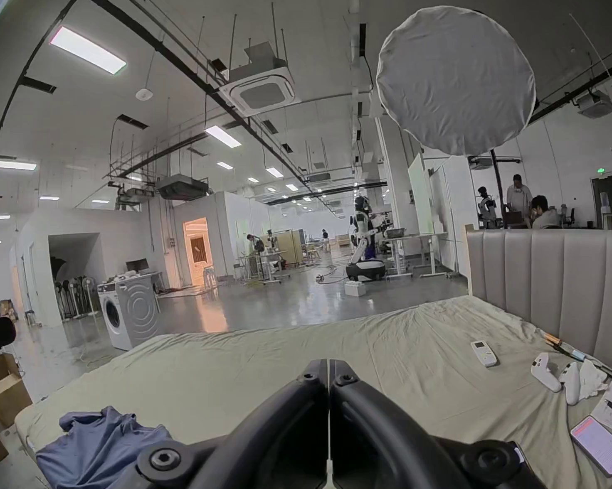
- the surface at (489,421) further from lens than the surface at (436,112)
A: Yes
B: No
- B
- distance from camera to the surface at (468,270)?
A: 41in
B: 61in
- A
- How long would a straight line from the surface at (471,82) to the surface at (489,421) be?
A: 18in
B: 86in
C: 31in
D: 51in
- D
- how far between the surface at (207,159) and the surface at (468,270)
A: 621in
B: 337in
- B
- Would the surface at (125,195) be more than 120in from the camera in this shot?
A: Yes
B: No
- A
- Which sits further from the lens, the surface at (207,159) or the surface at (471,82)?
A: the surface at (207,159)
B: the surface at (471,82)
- A
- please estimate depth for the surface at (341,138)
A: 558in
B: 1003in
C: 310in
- C
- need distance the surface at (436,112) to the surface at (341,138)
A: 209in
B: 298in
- B
